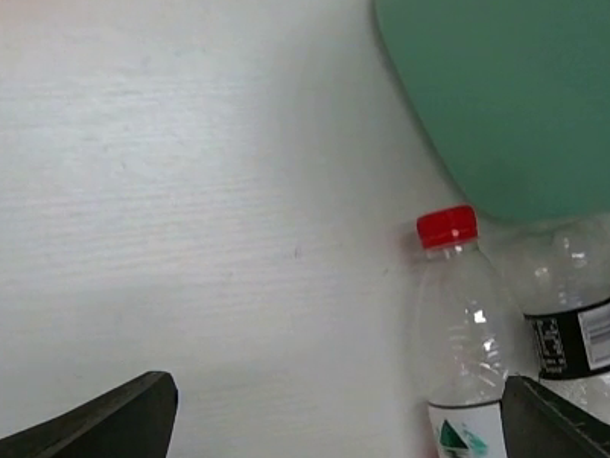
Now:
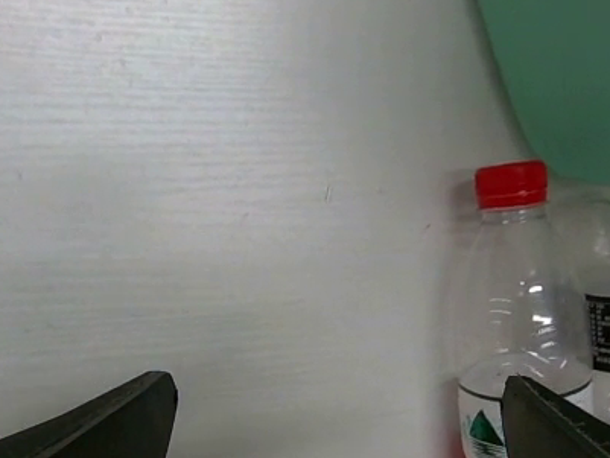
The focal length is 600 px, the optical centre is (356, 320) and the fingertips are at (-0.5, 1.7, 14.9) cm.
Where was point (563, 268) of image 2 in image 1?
[501, 293]
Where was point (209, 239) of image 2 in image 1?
[201, 297]
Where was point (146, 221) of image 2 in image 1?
[149, 286]
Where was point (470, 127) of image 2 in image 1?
[416, 185]
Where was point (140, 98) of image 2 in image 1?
[139, 191]
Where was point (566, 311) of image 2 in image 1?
[509, 329]
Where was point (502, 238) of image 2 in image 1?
[448, 273]
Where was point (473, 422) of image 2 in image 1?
[441, 432]
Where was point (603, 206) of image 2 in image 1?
[531, 239]
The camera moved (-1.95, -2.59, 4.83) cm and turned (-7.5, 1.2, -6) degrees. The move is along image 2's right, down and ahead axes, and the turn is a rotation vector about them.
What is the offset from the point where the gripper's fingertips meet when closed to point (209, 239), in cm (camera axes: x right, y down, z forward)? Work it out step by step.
Same point in image 1: (201, 297)
Lens distortion: small
Corrected for the turn = (201, 297) rotated by (7.5, -1.2, 6) degrees = (192, 200)
Parallax in y = 200 - 239 = -39 px
Pixels from centre = 200 - 320 = -120 px
Depth = (focal length · move down - pixels from centre · move ahead) / parallax = (600 · (-2.59) - (-120) · 4.83) / (-39) = (-1554 - (-579.6)) / (-39) = -974.4 / (-39) = 25.0 cm
Right of the camera = (x - centre x) · depth / focal length = (209 - 356) · 25.0 / 600 = -6.1 cm
Down from the camera = (y - centre y) · depth / focal length = (239 - 320) · 25.0 / 600 = -3.4 cm
From the fingertips = (right, down, depth) - fingertips = (-6.1, -3.4, 25.0) - (-0.5, 1.7, 14.9) = (-5.6, -5.1, 10.1) cm
If I closed now, would that point be between the fingertips? no
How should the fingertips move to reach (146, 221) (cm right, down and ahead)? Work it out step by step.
Same point in image 1: (149, 286)
Lens distortion: small
Corrected for the turn = (149, 286) rotated by (7.5, -1.2, 6) degrees = (140, 183)
Parallax in y = 183 - 221 = -38 px
Pixels from centre = 183 - 320 = -137 px
Depth = (focal length · move down - pixels from centre · move ahead) / parallax = (600 · (-2.59) - (-137) · 4.83) / (-38) = (-1554 - (-661.71)) / (-38) = -892.29 / (-38) = 23.5 cm
Right of the camera = (x - centre x) · depth / focal length = (146 - 356) · 23.5 / 600 = -8.2 cm
Down from the camera = (y - centre y) · depth / focal length = (221 - 320) · 23.5 / 600 = -3.9 cm
From the fingertips = (right, down, depth) - fingertips = (-8.2, -3.9, 23.5) - (-0.5, 1.7, 14.9) = (-7.7, -5.6, 8.6) cm
If I closed now, would that point be between the fingertips? no
